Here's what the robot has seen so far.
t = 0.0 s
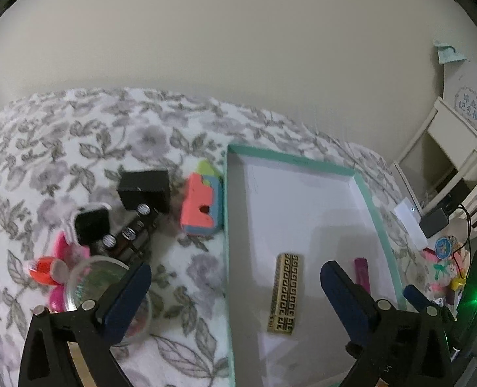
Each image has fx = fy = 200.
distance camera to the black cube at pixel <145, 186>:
17.9 centimetres
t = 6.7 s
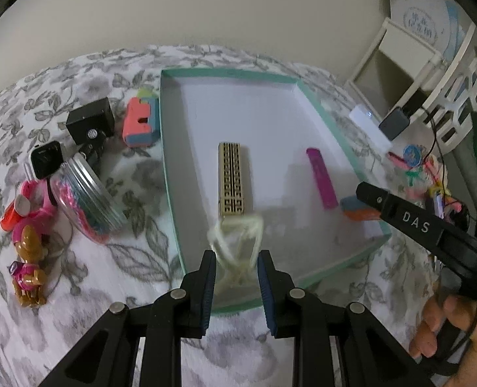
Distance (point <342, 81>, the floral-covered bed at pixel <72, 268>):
75.2 centimetres
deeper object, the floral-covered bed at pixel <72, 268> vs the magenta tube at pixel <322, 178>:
the magenta tube
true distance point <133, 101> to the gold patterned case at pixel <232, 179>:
16.0 centimetres
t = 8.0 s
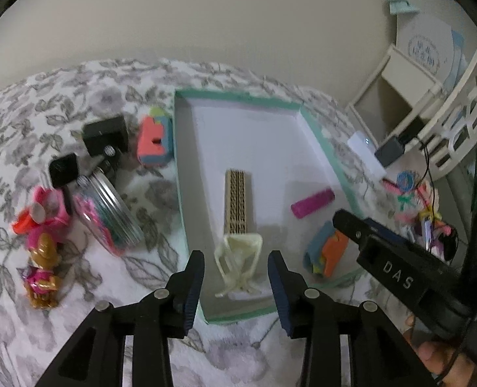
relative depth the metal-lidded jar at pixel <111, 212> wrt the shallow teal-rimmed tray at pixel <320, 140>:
-18.8 centimetres
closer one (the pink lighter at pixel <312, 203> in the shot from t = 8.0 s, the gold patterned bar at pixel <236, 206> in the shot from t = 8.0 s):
the gold patterned bar
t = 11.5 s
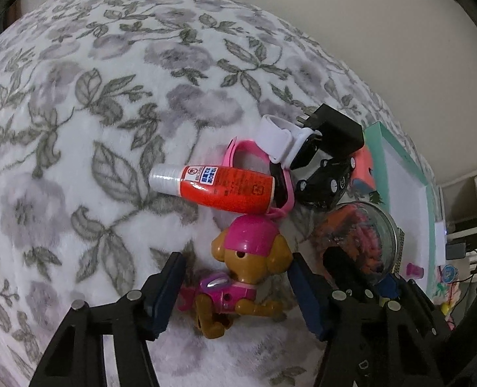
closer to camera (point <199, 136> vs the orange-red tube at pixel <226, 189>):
the orange-red tube at pixel <226, 189>
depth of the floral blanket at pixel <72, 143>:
11.0 centimetres
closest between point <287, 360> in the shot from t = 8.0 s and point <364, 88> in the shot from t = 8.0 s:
point <287, 360> in the shot from t = 8.0 s
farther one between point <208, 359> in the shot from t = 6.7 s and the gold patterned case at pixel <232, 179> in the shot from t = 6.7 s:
the gold patterned case at pixel <232, 179> in the shot from t = 6.7 s
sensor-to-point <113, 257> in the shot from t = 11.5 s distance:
10.4 centimetres
